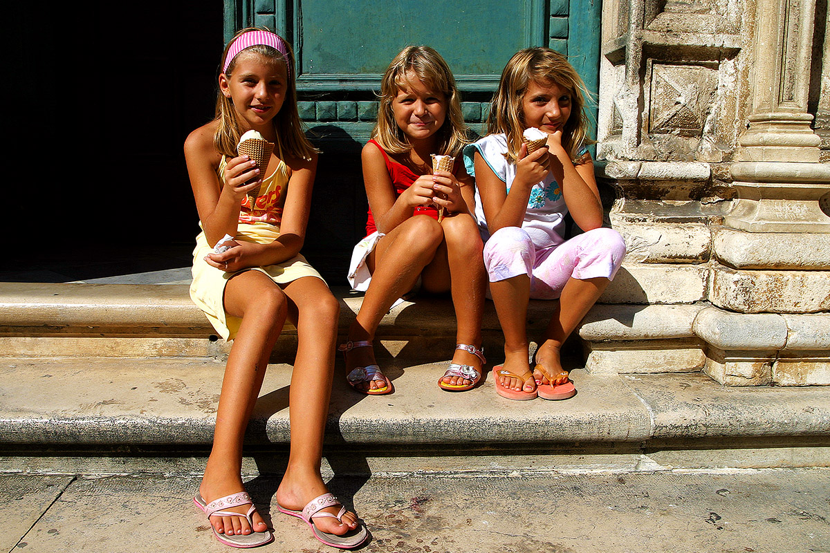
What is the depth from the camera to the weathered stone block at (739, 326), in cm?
240.2
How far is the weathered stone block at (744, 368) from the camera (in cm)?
245.3
